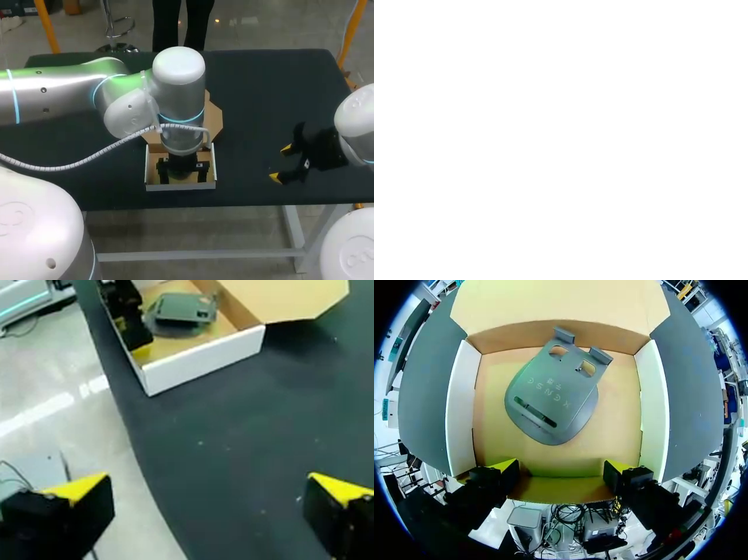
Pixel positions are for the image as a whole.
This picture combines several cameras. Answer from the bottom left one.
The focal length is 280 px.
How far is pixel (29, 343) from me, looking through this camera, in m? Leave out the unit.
1.441

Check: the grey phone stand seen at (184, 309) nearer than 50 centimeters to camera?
yes

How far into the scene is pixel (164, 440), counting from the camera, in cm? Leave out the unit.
26.8

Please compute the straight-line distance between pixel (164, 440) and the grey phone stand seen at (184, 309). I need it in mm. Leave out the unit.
172

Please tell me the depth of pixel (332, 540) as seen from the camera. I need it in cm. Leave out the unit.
7.8

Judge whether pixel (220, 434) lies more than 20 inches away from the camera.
no

